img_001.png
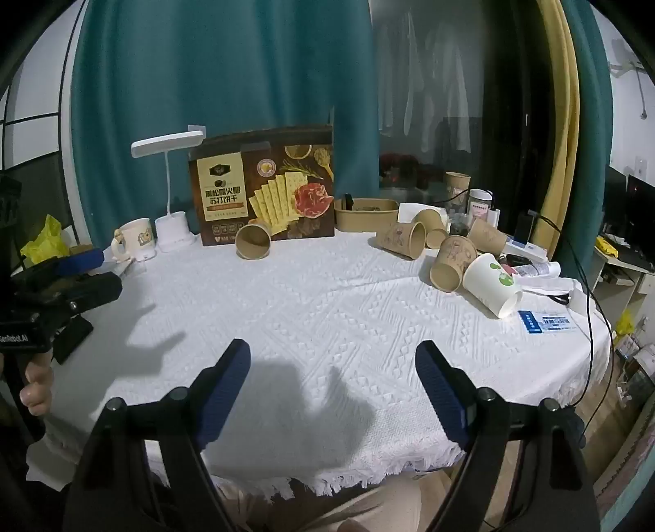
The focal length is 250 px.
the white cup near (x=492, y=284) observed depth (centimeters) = 30.7
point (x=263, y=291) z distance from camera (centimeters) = 40.1
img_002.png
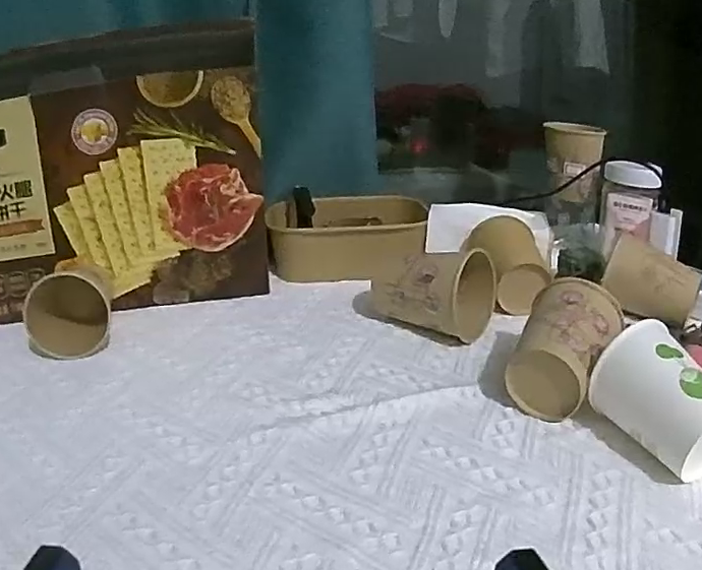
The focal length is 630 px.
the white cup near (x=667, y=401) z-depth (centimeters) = 32.4
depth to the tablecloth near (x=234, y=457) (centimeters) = 35.9
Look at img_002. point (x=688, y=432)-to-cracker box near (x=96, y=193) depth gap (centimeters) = 21.8
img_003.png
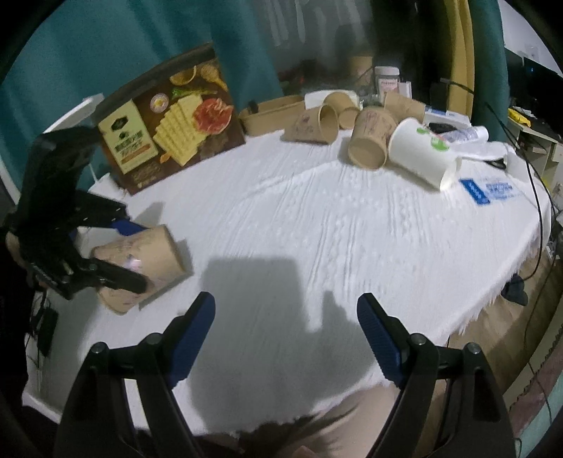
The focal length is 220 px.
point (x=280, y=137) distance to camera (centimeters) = 43.5
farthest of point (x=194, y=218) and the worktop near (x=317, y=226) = point (x=194, y=218)
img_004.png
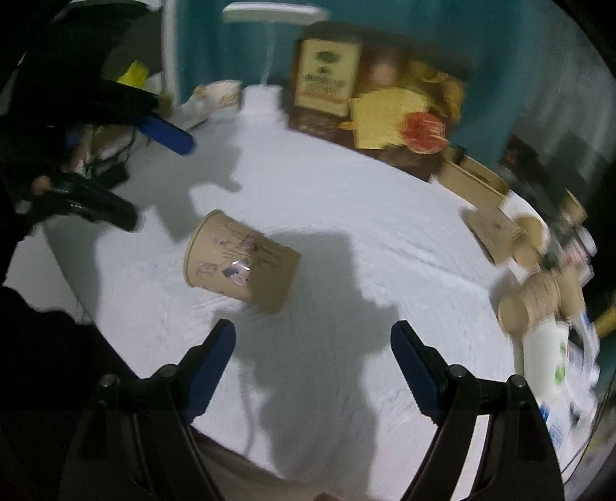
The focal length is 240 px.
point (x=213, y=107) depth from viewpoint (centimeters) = 46.3
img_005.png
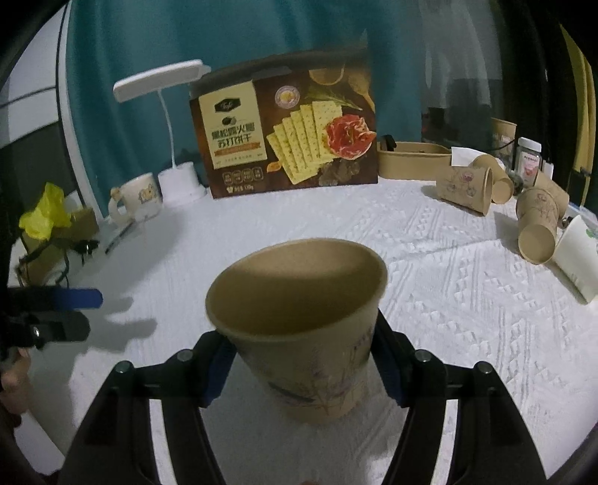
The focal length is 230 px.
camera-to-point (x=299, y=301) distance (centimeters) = 12.8
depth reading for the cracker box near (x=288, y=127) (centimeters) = 35.4
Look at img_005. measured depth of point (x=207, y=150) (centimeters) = 38.5
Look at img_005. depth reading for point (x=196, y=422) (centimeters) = 4.6
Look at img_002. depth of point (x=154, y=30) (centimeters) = 49.6
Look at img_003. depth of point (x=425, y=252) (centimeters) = 17.4
